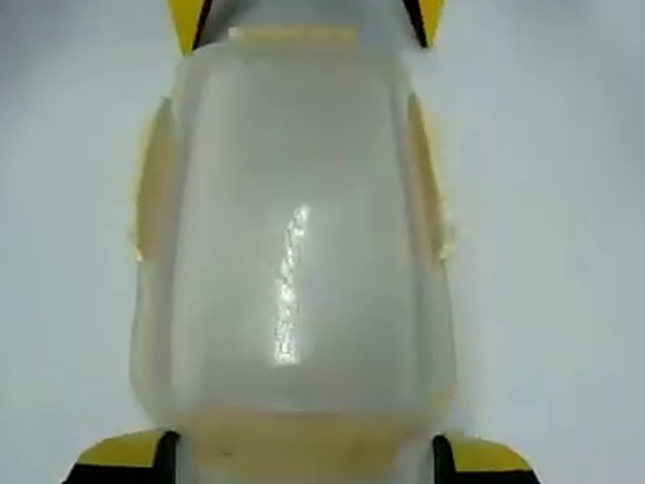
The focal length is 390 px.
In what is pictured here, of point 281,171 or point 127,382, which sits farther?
point 281,171

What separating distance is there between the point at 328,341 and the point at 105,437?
0.304ft

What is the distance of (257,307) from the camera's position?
130mm

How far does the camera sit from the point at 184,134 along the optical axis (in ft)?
0.51

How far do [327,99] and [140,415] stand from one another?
0.15m

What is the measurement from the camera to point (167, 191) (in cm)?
14.6

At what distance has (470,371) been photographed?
0.436 feet

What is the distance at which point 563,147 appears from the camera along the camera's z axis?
17.9 cm

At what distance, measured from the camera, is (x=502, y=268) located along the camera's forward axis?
150mm

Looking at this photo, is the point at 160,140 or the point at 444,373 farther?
the point at 160,140

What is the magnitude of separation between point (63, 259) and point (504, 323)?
186 millimetres

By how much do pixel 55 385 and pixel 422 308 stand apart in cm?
14.6

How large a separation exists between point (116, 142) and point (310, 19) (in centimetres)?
12.9

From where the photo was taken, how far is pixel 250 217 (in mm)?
143

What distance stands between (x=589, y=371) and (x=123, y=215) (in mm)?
214

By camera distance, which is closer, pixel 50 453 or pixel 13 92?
pixel 50 453

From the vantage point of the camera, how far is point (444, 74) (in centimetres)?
19.0

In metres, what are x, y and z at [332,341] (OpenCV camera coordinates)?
(0.004, 0.033, 0.127)

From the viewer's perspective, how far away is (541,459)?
0.395ft

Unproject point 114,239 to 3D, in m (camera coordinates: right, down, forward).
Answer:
(-0.086, -0.002, 0.144)

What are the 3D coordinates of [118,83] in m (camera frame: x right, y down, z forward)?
(-0.109, -0.089, 0.177)
